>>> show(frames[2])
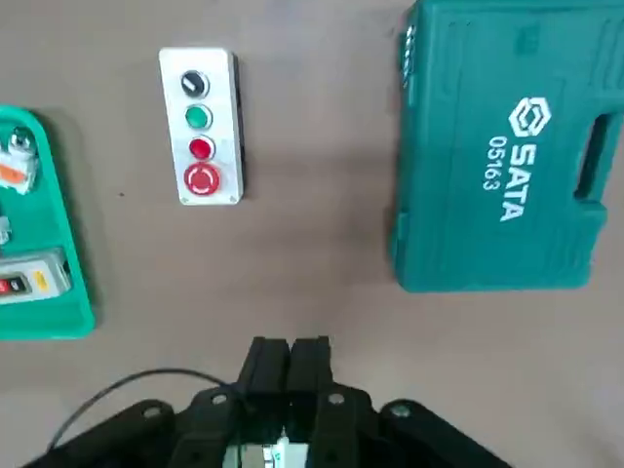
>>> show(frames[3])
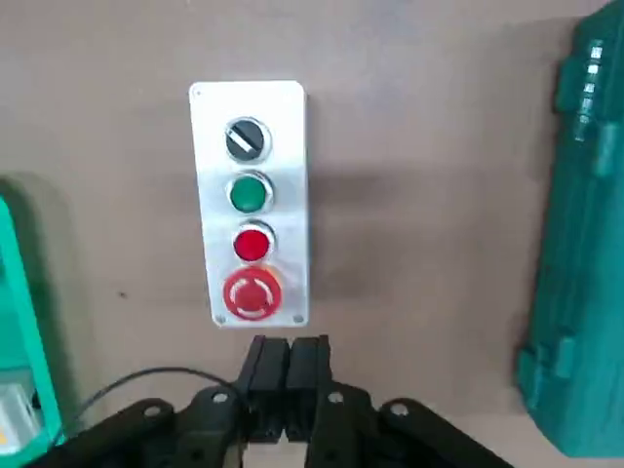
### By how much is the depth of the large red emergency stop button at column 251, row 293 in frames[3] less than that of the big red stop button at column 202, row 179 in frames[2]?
17.3 cm

